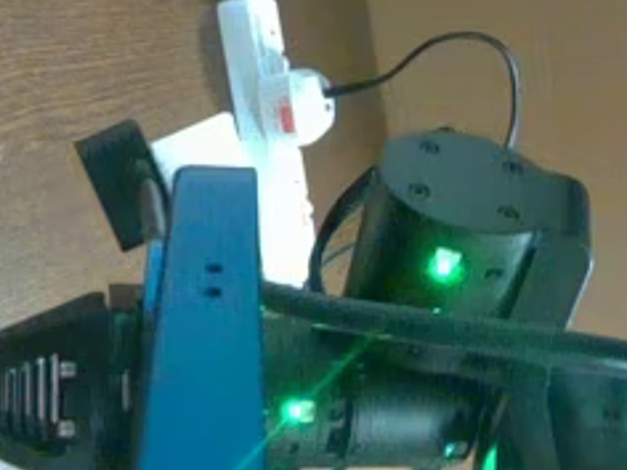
Between the surface at column 362, row 399 and the surface at column 120, row 51, how far is it?
Somewhere around 27cm.
Between the surface at column 543, row 314 and the surface at column 232, row 362, how far is it?
Somewhere around 20cm.
Between the surface at column 272, row 373 and the surface at column 487, row 70, how far is it?
Somewhere around 72cm.
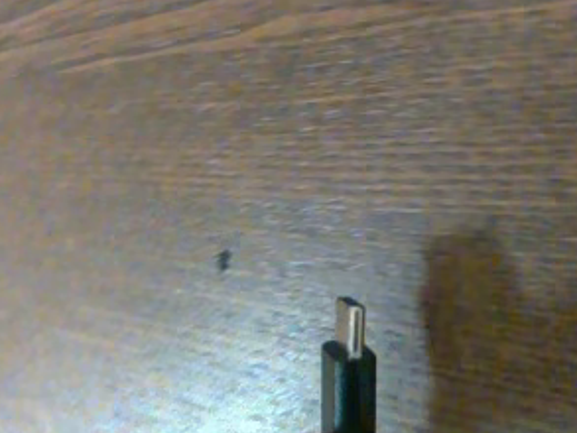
Between the surface at column 255, row 52 and the surface at column 562, row 162, how far is it?
Somewhere around 6cm.
Between the surface at column 359, row 152 and the surface at column 251, row 60, how far is it?
Somewhere around 3cm.
Between the surface at column 566, row 168 and the surface at column 276, row 193, how far is it?
Somewhere around 5cm.
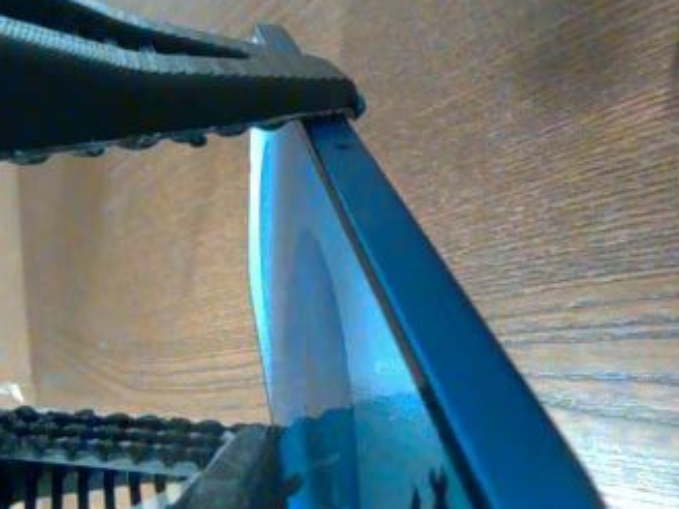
Between the surface at column 611, row 315 and the surface at column 427, row 19, how far is it?
Somewhere around 12cm.
Between the surface at column 475, row 212 and the surface at column 71, row 340, how far is it?
Somewhere around 54cm.
Between the surface at column 462, row 34 and the surface at column 108, row 168, how far is it?
Somewhere around 40cm.
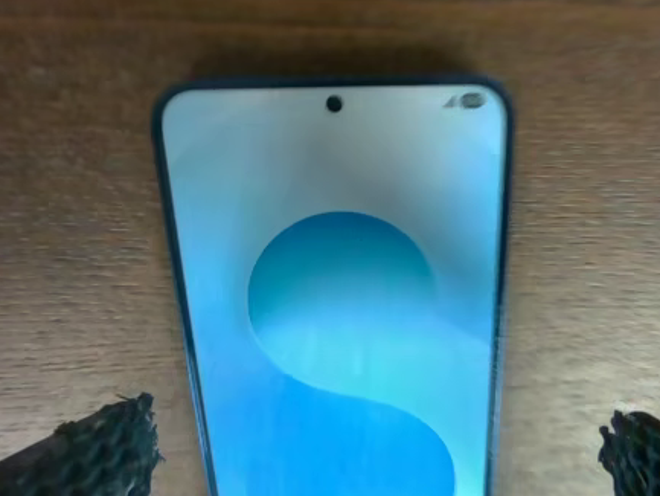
Between the surface at column 427, row 391 and the surface at column 276, row 43, how far is it?
Somewhere around 9cm.
Between the surface at column 346, row 309 and the surface at column 534, row 287, how far is it?
Somewhere around 5cm.
Between the surface at column 387, row 334 and the surface at column 284, row 209, how far is it?
Somewhere around 4cm.
